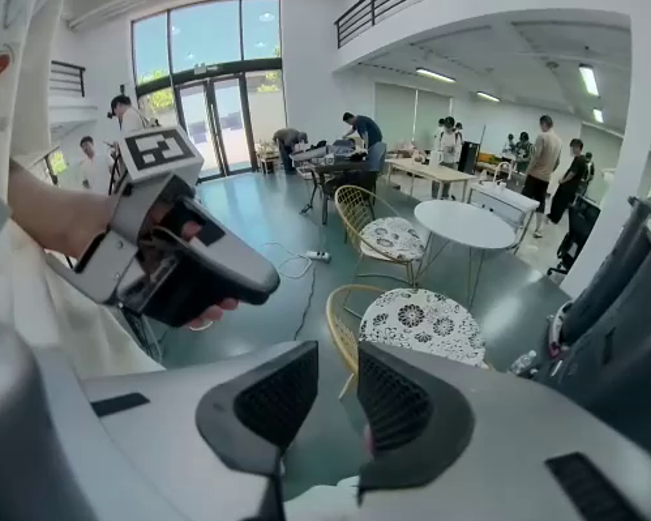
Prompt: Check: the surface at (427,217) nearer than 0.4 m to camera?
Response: No.

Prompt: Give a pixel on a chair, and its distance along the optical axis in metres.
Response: (423,319), 0.65 m

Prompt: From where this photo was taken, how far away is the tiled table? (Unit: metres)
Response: I can't see the tiled table here.

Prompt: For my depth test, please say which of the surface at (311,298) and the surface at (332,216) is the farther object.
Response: The surface at (332,216) sits farther back.

